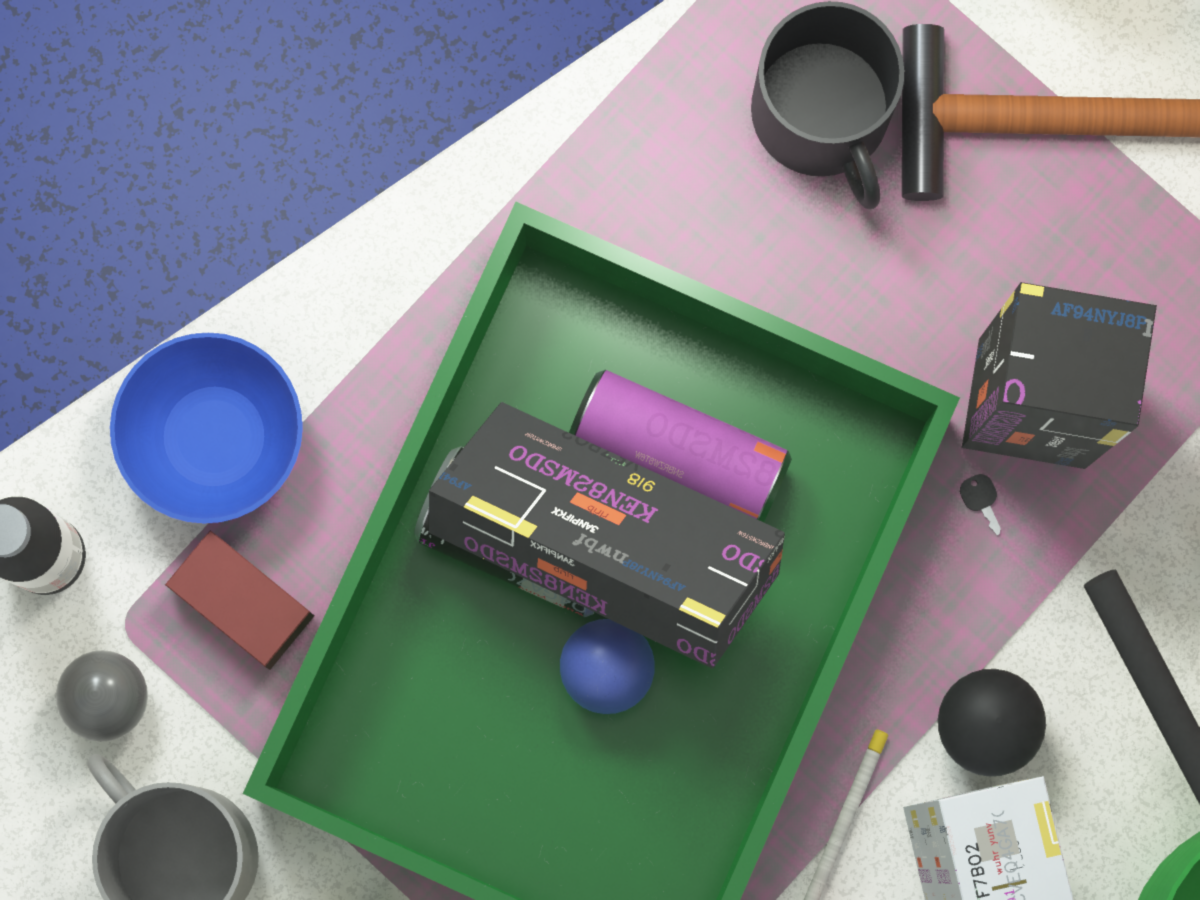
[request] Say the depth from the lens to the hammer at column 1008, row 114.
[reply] Around 2.00 m
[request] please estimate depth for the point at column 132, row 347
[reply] Around 2.75 m
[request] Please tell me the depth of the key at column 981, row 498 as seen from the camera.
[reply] Around 1.99 m
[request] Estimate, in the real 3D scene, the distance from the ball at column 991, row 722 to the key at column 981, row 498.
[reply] Around 0.16 m
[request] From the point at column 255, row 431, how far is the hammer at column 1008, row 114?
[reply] Around 0.52 m
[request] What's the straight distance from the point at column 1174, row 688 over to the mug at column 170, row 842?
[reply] Around 0.63 m
